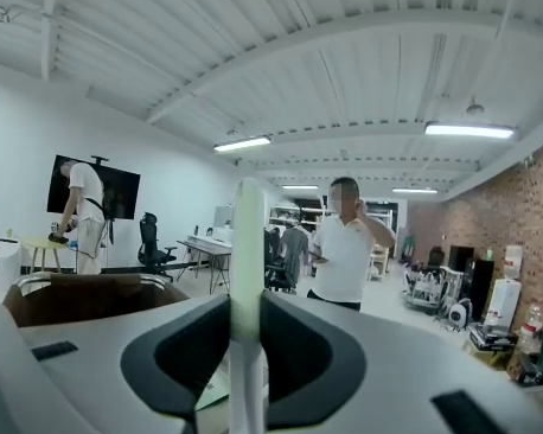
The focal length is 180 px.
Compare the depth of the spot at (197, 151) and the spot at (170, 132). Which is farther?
The spot at (197, 151)
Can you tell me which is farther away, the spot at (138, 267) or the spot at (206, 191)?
The spot at (206, 191)
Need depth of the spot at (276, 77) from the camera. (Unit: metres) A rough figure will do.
Roughly 1.7 meters
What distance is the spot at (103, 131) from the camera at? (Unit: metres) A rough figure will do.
Roughly 1.9 meters
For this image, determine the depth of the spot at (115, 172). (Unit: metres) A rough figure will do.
Roughly 1.9 meters
